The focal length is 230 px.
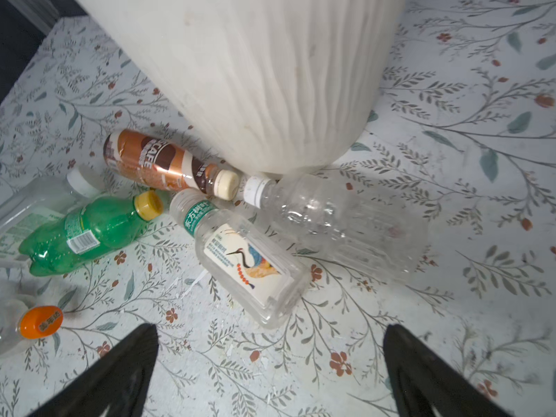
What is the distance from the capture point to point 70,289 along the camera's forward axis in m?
0.293

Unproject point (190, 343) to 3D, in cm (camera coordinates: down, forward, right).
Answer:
(13.1, 24.3, -9.2)

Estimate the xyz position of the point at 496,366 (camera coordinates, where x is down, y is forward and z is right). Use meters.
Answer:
(0.116, 0.192, 0.171)

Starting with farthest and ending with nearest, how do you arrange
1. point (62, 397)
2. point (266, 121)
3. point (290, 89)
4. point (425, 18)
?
1. point (425, 18)
2. point (266, 121)
3. point (290, 89)
4. point (62, 397)

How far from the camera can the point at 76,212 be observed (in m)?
0.250

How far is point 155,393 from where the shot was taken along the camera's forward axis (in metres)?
0.235

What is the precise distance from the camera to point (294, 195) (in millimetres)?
213

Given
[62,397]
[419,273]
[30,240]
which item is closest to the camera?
[62,397]

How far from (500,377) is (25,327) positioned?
440mm

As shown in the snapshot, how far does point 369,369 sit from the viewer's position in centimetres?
20.7

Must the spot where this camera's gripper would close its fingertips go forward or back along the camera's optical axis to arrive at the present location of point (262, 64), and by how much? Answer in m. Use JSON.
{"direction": "forward", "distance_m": 0.032}

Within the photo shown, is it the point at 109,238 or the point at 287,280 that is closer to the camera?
the point at 287,280

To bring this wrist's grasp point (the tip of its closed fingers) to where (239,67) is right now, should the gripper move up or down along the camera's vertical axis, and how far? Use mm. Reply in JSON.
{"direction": "up", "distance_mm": 121}

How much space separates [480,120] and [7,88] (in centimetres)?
90.8

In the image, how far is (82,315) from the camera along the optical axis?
279mm

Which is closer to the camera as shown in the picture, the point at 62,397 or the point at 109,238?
the point at 62,397

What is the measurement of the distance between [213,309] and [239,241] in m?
0.095

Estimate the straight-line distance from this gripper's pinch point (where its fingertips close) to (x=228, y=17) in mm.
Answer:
130

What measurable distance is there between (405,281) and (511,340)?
0.268 ft

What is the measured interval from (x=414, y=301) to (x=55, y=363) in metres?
0.395

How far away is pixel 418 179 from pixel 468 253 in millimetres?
77

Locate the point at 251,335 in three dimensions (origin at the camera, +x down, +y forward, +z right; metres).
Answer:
(0.118, 0.234, -0.027)

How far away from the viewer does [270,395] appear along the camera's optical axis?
215mm

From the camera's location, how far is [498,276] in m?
0.209

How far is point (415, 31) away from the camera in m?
0.307

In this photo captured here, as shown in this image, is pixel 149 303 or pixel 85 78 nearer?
pixel 149 303

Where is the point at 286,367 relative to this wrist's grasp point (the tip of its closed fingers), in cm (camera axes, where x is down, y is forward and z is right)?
(9.0, 12.4, 1.2)
